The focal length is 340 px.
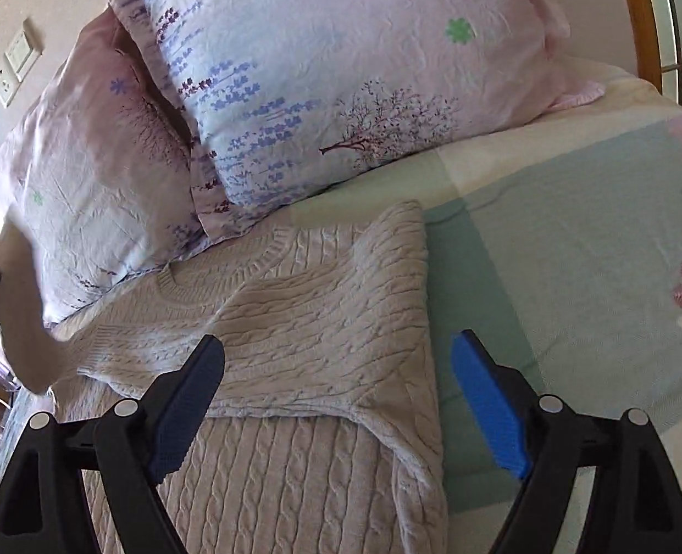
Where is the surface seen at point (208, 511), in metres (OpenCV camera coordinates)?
(-0.087, 0.160, 0.173)

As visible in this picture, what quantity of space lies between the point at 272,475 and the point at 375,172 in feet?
0.946

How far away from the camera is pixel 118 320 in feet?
1.296

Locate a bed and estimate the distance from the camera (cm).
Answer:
(587, 241), 18.1 cm

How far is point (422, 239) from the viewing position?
0.231 meters

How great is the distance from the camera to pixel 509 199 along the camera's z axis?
0.236m

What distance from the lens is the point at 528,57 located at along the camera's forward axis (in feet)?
0.765

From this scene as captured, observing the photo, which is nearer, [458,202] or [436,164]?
[458,202]

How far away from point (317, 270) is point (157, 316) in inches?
8.55

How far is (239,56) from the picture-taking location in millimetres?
255

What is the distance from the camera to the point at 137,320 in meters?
0.373

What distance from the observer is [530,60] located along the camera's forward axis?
0.776 feet

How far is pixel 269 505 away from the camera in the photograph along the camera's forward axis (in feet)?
0.537

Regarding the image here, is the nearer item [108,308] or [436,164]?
[436,164]

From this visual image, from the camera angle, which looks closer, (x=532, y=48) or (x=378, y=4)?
(x=378, y=4)

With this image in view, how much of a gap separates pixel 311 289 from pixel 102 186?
0.300m

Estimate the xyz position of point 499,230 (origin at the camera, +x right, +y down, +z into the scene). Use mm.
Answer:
(114, -31, 223)

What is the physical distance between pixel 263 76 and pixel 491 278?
0.257 metres
